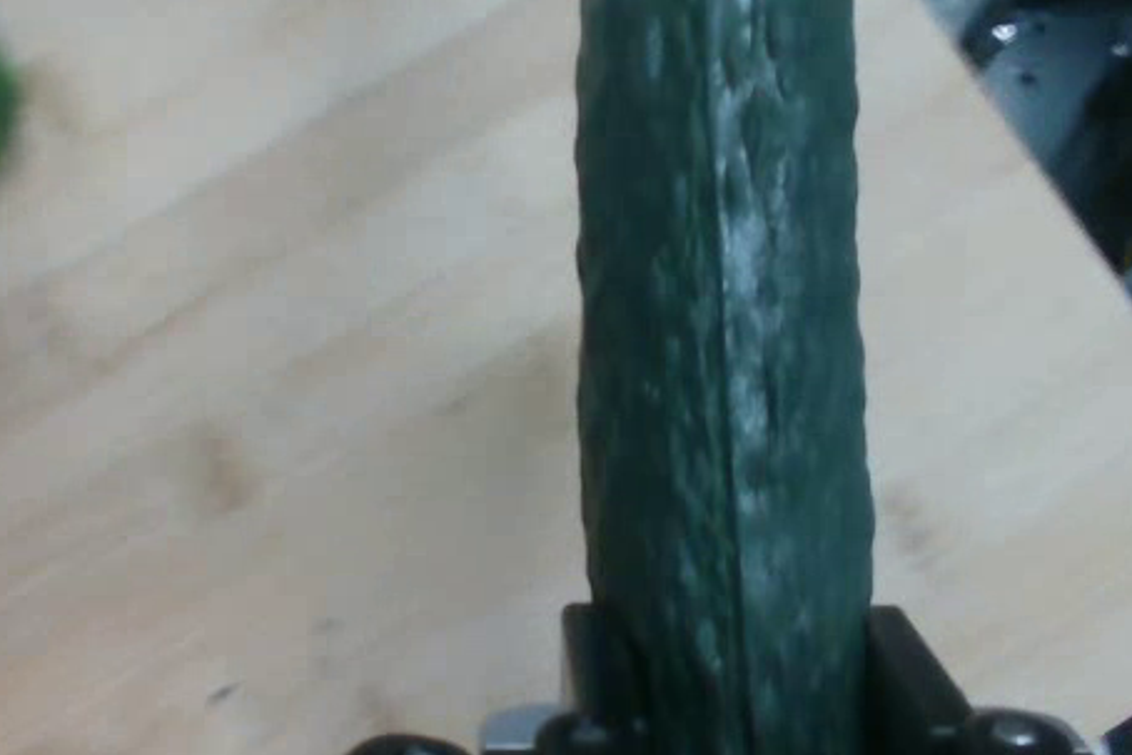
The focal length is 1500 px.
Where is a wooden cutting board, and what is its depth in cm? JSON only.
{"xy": [118, 492], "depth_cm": 34.4}
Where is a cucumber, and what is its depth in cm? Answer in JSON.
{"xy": [726, 509], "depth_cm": 15.6}
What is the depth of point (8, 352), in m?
0.350
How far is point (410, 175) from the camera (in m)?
0.356
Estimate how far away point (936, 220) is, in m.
0.354
